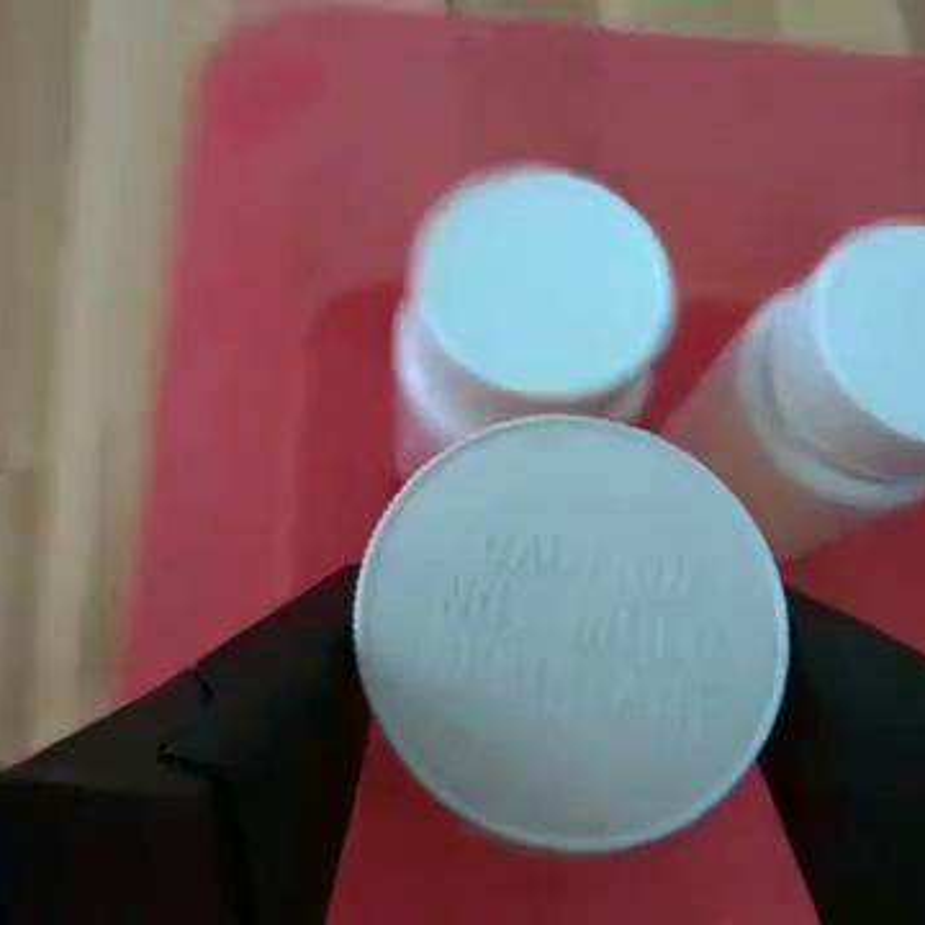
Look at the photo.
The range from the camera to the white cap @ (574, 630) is 8.2 cm.
